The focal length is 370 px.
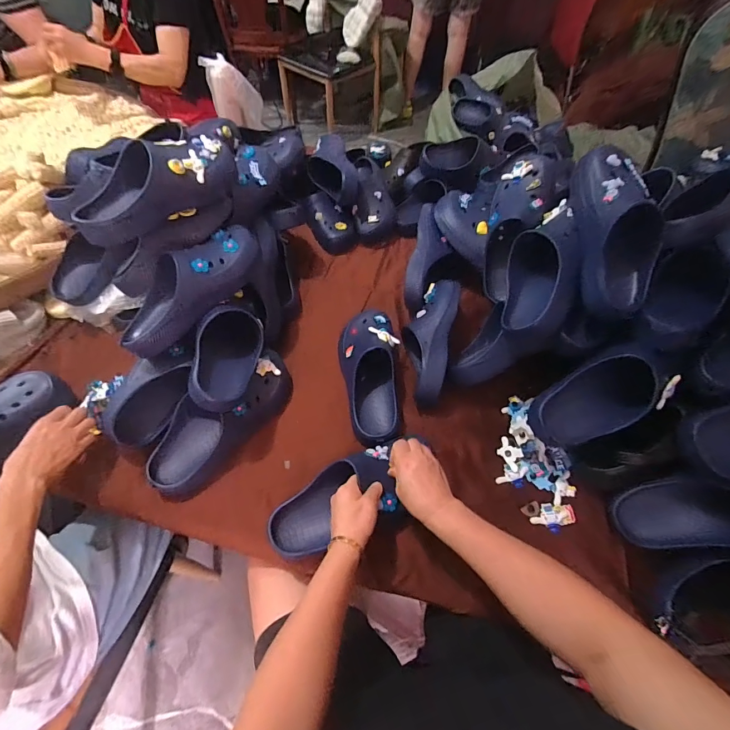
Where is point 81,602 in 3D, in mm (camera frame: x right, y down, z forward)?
(-463, 388, 609)

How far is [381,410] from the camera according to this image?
66.9 centimetres

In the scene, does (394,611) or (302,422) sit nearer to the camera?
(302,422)

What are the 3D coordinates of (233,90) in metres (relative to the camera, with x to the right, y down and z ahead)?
(-0.343, -0.715, 0.972)

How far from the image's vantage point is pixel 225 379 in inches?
23.43

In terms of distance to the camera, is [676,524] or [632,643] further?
[676,524]

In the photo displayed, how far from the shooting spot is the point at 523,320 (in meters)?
0.60

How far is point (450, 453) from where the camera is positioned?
664mm

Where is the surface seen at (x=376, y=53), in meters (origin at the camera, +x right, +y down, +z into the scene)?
(0.066, -1.802, 2.158)

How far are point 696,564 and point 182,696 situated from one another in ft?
3.94

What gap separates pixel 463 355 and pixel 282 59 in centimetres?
235.5

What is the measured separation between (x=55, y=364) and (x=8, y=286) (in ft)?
0.55

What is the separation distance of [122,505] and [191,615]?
2.199 feet

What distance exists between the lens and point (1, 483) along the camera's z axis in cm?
50.6

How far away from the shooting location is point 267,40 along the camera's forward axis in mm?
2109

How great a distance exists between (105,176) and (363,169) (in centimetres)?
61.9

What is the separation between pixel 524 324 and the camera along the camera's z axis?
58.9cm

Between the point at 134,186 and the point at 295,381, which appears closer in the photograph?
the point at 134,186

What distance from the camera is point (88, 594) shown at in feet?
2.04

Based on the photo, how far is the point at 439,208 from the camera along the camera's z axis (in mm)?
837

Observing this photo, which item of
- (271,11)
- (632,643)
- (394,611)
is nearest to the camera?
(632,643)

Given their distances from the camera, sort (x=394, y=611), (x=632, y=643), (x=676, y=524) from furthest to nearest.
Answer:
(x=394, y=611)
(x=676, y=524)
(x=632, y=643)

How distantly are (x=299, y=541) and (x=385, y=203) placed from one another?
0.79m
